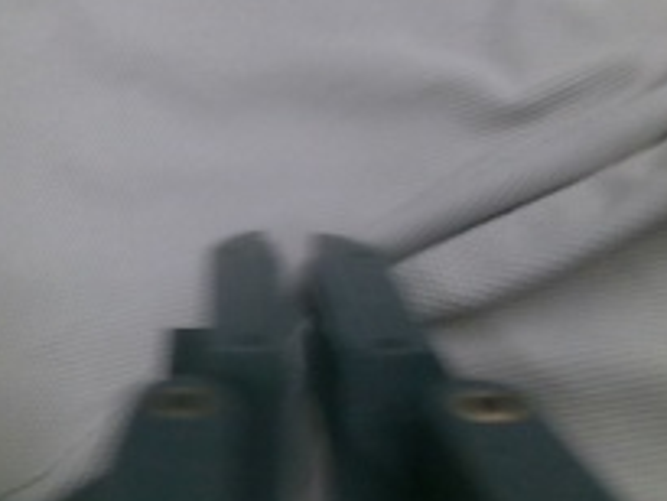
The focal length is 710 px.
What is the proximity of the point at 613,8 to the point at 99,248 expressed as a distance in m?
0.124

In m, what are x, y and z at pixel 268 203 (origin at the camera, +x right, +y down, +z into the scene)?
(-0.014, -0.010, 0.144)

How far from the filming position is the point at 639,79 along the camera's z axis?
0.148 metres

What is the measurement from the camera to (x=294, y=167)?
150mm

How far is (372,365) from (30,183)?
4.15 inches

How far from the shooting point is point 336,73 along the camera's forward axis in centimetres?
15.9

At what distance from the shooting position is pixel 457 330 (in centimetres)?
11.7

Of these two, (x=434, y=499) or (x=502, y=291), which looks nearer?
(x=434, y=499)

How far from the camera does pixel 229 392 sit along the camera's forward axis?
0.073 m

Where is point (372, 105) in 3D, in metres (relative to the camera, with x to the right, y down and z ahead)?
(0.008, -0.031, 0.154)

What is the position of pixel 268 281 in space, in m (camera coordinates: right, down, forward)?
(-0.009, 0.004, 0.097)

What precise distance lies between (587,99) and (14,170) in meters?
0.122

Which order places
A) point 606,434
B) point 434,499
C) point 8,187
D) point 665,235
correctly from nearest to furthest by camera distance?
point 434,499
point 606,434
point 665,235
point 8,187

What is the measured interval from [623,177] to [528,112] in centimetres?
2.5

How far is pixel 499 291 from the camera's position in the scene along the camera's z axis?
0.115 m

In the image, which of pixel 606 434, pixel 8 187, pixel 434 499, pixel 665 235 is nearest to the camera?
pixel 434 499

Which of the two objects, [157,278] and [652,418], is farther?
[157,278]

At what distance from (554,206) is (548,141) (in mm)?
18

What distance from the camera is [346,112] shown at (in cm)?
15.4

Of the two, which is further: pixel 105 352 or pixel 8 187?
pixel 8 187

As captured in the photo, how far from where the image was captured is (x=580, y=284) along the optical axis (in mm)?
119

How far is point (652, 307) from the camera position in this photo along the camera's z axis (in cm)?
11.5

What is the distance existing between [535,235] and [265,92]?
0.070 m
